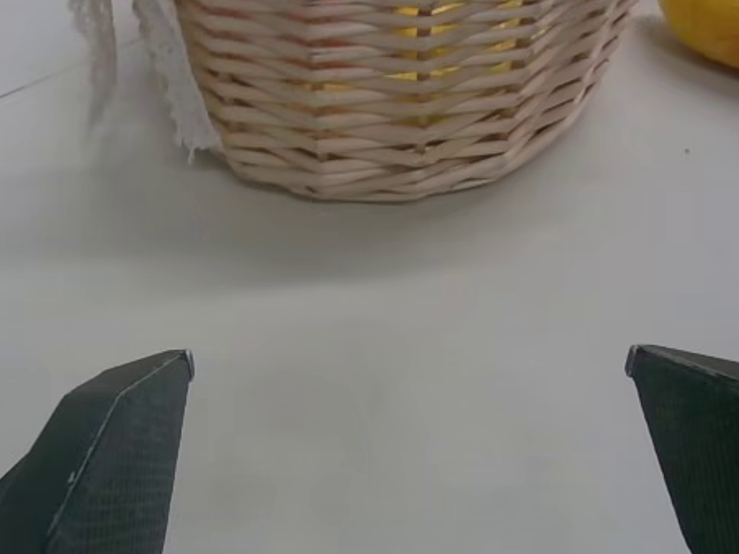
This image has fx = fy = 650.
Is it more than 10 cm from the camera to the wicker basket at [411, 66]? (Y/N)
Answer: Y
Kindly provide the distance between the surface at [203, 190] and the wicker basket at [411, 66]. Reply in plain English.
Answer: ~9.8 cm
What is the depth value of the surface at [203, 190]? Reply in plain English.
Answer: Looks like 25.8 cm.
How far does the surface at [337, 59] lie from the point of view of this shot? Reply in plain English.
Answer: I'd estimate 20.8 cm.
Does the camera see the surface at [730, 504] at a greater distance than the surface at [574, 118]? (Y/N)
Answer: N
